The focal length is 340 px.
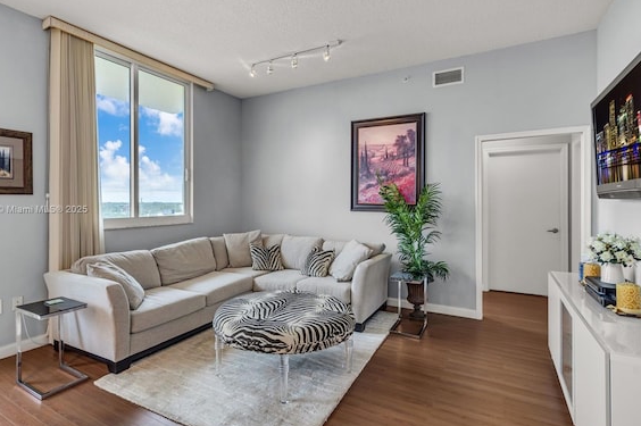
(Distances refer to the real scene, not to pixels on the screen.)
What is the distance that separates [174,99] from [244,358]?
3300 millimetres

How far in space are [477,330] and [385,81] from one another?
306cm

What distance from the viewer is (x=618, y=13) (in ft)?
8.91

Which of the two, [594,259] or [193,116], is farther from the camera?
[193,116]

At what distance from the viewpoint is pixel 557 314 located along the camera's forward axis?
2472mm

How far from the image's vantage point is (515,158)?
16.4 ft

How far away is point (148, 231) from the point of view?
3927 mm

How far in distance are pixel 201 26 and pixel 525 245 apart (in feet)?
16.3

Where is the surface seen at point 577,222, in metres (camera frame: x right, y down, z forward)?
(3.26, 0.11, 4.48)

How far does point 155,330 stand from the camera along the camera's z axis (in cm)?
280

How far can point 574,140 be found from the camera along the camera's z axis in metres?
4.37

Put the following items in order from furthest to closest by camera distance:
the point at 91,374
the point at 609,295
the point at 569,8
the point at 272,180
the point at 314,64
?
1. the point at 272,180
2. the point at 314,64
3. the point at 569,8
4. the point at 91,374
5. the point at 609,295

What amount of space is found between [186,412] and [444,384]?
1.77 m

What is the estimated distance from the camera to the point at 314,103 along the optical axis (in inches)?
188

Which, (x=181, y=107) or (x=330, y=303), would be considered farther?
(x=181, y=107)

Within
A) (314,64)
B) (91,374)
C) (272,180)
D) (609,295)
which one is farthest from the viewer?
(272,180)

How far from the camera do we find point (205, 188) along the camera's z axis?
4.71 meters

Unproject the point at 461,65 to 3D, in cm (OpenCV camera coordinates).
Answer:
(159, -167, 390)

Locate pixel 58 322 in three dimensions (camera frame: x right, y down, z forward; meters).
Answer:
(-2.06, 0.86, 2.60)

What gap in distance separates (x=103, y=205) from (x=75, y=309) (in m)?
1.41

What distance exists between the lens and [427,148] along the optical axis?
411 cm

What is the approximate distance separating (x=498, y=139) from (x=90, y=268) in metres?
4.16
